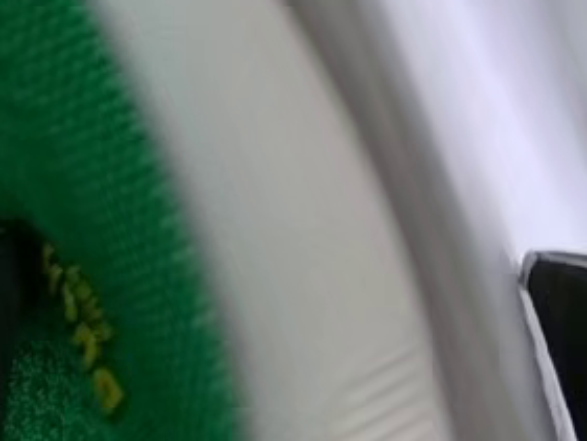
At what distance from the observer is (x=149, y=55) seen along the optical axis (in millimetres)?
86

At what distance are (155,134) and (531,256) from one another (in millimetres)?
48

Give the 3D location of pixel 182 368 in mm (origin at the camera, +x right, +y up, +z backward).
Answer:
(-12, -16, -85)

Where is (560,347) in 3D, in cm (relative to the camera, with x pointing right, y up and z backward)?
(2.9, -1.4, -9.3)

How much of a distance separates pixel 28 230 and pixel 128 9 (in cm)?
2.9

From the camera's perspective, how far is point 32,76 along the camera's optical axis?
0.273 feet

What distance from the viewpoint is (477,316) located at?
100mm

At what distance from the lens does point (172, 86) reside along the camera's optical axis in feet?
0.283

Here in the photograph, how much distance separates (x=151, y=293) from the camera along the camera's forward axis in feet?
0.280

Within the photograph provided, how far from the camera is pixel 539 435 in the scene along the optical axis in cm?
9.6

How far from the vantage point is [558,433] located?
0.097 metres

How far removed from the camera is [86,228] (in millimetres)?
87

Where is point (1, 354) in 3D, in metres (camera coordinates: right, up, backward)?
(-0.030, -0.014, -0.082)

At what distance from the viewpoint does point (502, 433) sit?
0.312 feet
